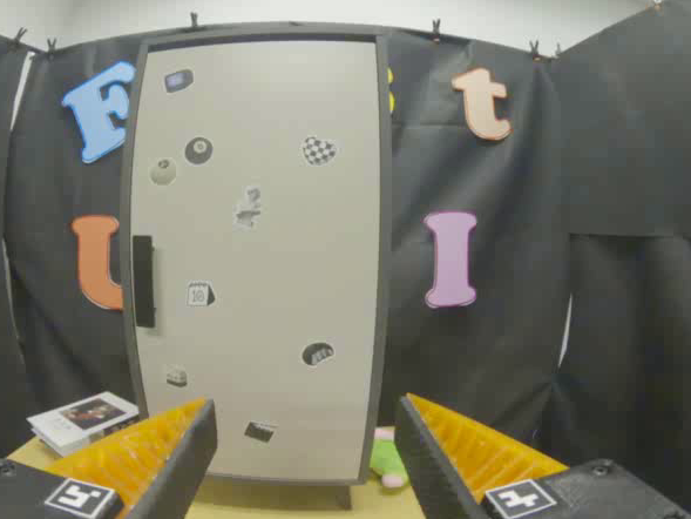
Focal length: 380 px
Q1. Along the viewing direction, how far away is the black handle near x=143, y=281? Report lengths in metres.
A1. 0.50 metres.

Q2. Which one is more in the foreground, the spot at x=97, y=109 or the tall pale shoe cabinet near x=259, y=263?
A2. The tall pale shoe cabinet near x=259, y=263.

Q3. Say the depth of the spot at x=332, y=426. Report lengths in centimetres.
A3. 55 centimetres.

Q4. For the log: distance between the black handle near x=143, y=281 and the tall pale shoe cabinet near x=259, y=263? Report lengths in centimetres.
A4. 18 centimetres.

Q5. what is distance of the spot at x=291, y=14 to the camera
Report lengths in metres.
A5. 1.02 metres.

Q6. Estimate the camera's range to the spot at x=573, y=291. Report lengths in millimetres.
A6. 1100 millimetres.

